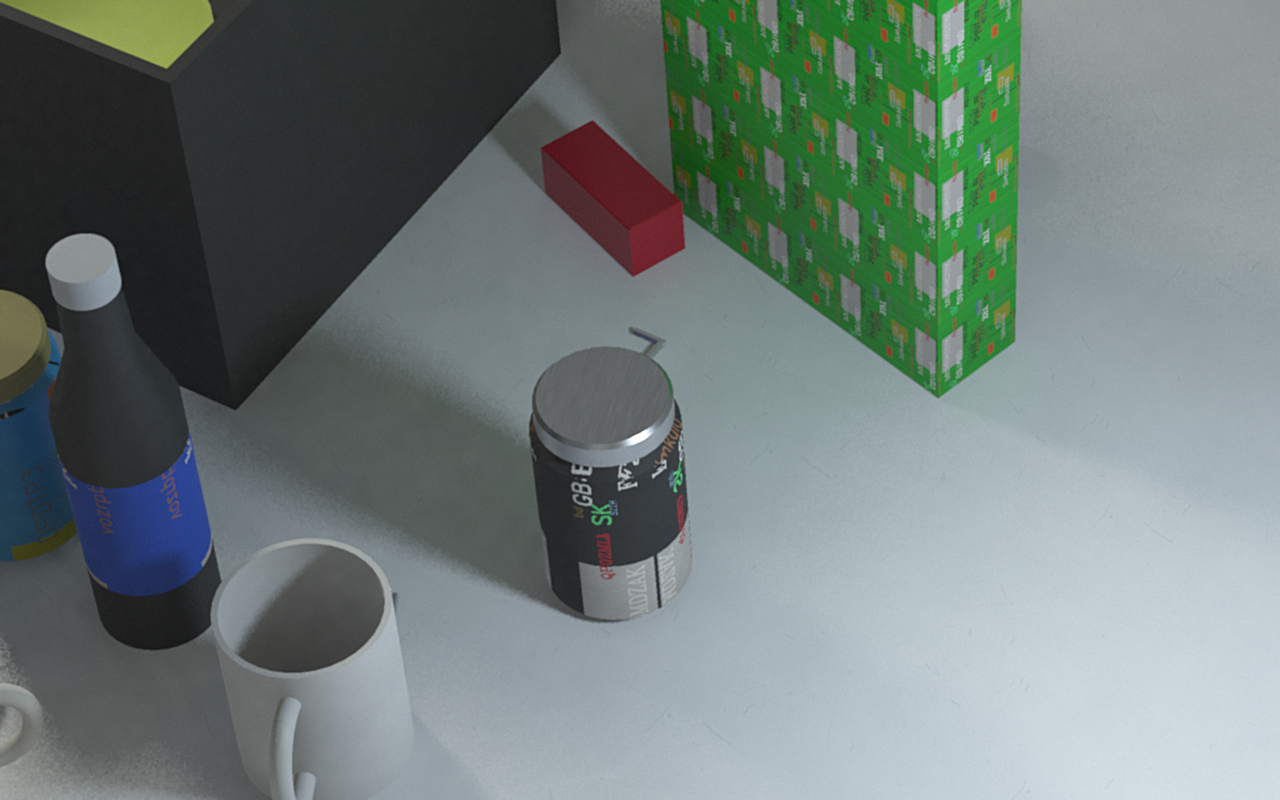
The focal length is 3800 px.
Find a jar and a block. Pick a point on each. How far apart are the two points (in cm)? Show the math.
Jar: pixel (610, 483), depth ≈ 170.4 cm
Block: pixel (613, 198), depth ≈ 192.6 cm
Gap across the image ≈ 14.0 cm
Depth gap = 192.6 - 170.4 = 22.2 cm
Distance = √(gap across the image² + depth gap²) = √(14.0² + 22.2²) = 26.2 cm
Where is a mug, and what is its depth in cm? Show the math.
Pixel: (324, 710)
Edges: (225, 687), (401, 657)
Apparent size = √((401 - 225)² + (687 - 657)²) = 179 px
Actual size ≈ 7.8 cm
Distance from the camera = focal length × actual size / apparent size = 3800 × 7.8 / 179 = 165.6 cm
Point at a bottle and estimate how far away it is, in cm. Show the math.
Pixel: (127, 460)
Edges: (58, 457), (187, 425)
Apparent size = √((187 - 58)² + (457 - 425)²) = 133 px
Actual size ≈ 5.9 cm
Distance from the camera = focal length × actual size / apparent size = 3800 × 5.9 / 133 = 168.6 cm
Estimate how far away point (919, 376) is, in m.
1.867
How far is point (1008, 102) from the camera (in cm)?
176.3
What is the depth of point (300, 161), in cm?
185.4
